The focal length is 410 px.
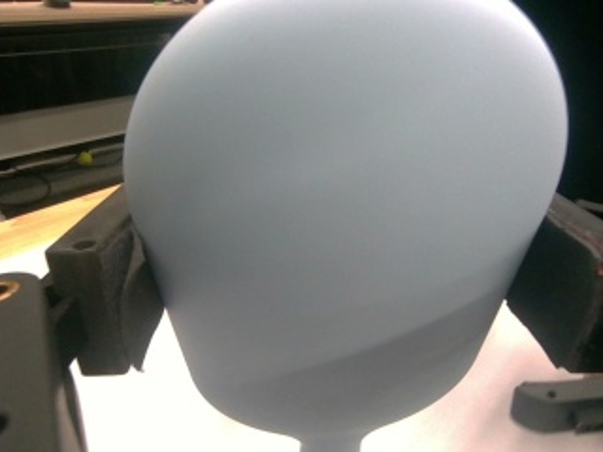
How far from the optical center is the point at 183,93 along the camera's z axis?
0.212 feet

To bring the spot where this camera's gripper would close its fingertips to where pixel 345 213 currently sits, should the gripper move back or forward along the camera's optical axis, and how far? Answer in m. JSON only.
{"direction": "back", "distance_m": 0.042}

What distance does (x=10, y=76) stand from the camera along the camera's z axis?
1385mm

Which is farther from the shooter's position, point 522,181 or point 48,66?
point 48,66

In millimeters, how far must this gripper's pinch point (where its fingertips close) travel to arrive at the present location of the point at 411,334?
41

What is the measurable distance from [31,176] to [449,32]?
2.14 meters

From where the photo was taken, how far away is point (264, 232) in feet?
0.22

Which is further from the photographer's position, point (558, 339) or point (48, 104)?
point (48, 104)

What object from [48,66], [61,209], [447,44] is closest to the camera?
[447,44]

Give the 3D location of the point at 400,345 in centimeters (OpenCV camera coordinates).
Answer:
(1.9, 2.3, 7.9)

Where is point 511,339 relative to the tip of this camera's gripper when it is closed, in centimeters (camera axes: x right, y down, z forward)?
(15.6, 9.4, 20.6)

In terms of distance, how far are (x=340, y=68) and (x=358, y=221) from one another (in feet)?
0.08

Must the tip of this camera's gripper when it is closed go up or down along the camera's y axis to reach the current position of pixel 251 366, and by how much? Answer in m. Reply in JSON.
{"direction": "down", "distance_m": 0.033}

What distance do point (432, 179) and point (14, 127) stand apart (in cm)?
174.9

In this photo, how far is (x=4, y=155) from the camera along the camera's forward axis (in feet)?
4.79

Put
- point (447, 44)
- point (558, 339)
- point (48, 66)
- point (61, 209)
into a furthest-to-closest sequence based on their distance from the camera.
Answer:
point (48, 66)
point (61, 209)
point (558, 339)
point (447, 44)

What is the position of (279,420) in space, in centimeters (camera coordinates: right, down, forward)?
(-0.5, 4.4, 9.2)

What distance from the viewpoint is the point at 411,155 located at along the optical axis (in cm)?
6.3

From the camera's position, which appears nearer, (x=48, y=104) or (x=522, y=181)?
(x=522, y=181)

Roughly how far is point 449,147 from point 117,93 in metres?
1.84

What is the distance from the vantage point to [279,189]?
0.211 feet

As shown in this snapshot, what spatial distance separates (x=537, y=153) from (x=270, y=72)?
47 millimetres

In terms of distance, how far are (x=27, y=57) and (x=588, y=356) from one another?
174.6 cm

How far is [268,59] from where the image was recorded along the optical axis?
0.06 metres

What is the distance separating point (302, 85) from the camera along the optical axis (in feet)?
0.20

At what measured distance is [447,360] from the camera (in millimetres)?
85

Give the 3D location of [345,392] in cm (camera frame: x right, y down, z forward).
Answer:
(0.9, 3.5, 8.5)
